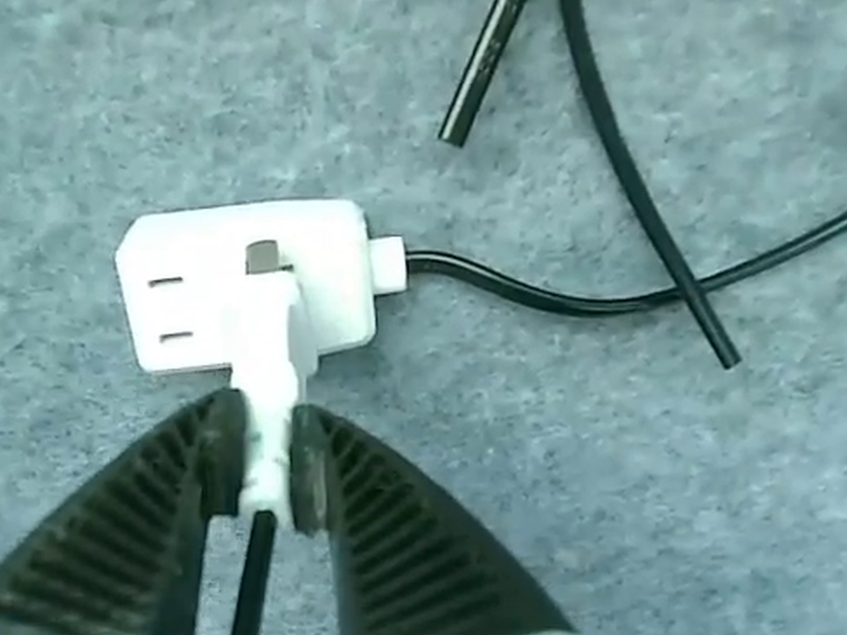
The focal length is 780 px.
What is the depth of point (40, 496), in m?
0.20
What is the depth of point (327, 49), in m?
0.15
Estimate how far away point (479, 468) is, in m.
0.19
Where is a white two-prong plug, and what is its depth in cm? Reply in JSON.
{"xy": [254, 287], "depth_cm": 14.7}
